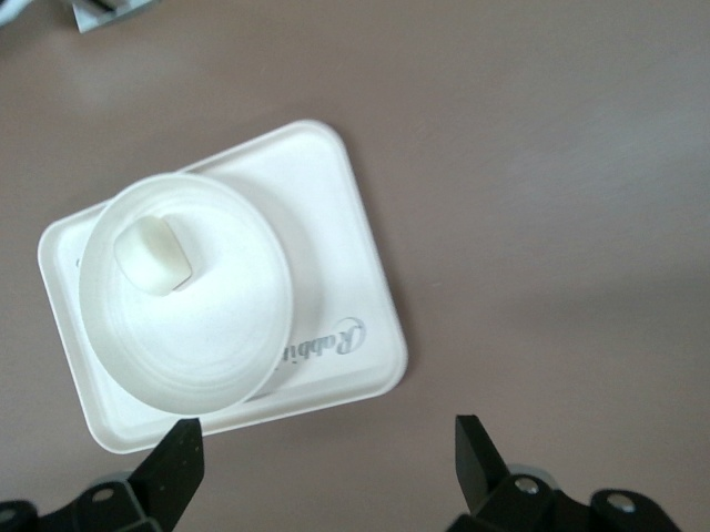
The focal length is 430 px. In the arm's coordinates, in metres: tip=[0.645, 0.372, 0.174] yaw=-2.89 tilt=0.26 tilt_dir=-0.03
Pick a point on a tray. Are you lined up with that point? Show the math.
Tray: at (361, 333)
Spot straight below the gripper: (397, 336)
Gap right in the image ≈ -0.028 m
Gap up in the image ≈ 0.002 m
Image right, in the arm's axes = (cos(yaw), sin(yaw)) = (cos(-2.89), sin(-2.89)) = (-0.969, -0.249)
Image up, in the arm's axes = (-sin(yaw), cos(yaw)) = (0.249, -0.969)
Move = gap right × image right + gap up × image up = -0.028 × (-0.969, -0.249) + 0.002 × (0.249, -0.969) = (0.028, 0.005) m
Target = tip + move = (0.645, 0.372) + (0.028, 0.005) = (0.673, 0.377) m
Length of the move = √(0.028² + 0.005²) = 0.028 m
Lined up (within 0.02 m)? 0.028 ≥ 0.02, so no
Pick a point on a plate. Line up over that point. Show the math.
Plate: at (212, 333)
Spot straight below the gripper: (397, 336)
Gap right in the image ≈ -0.158 m
Gap up in the image ≈ -0.003 m
Image right, in the arm's axes = (cos(yaw), sin(yaw)) = (cos(-2.89), sin(-2.89)) = (-0.969, -0.249)
Image up, in the arm's axes = (-sin(yaw), cos(yaw)) = (0.249, -0.969)
Move = gap right × image right + gap up × image up = -0.158 × (-0.969, -0.249) + (-0.003) × (0.249, -0.969) = (0.152, 0.042) m
Target = tip + move = (0.645, 0.372) + (0.152, 0.042) = (0.797, 0.414) m
Length of the move = √(0.152² + 0.042²) = 0.158 m
Lined up already (within 0.02 m)? 0.158 ≥ 0.02, so no
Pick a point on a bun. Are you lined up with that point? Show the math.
Bun: at (153, 255)
Spot straight below the gripper: (397, 336)
Gap right in the image ≈ -0.181 m
Gap up in the image ≈ 0.064 m
Image right, in the arm's axes = (cos(yaw), sin(yaw)) = (cos(-2.89), sin(-2.89)) = (-0.969, -0.249)
Image up, in the arm's axes = (-sin(yaw), cos(yaw)) = (0.249, -0.969)
Move = gap right × image right + gap up × image up = -0.181 × (-0.969, -0.249) + 0.064 × (0.249, -0.969) = (0.191, -0.017) m
Target = tip + move = (0.645, 0.372) + (0.191, -0.017) = (0.836, 0.355) m
Length of the move = √(0.191² + (-0.017)²) = 0.192 m
Lined up (within 0.02 m)? 0.192 ≥ 0.02, so no
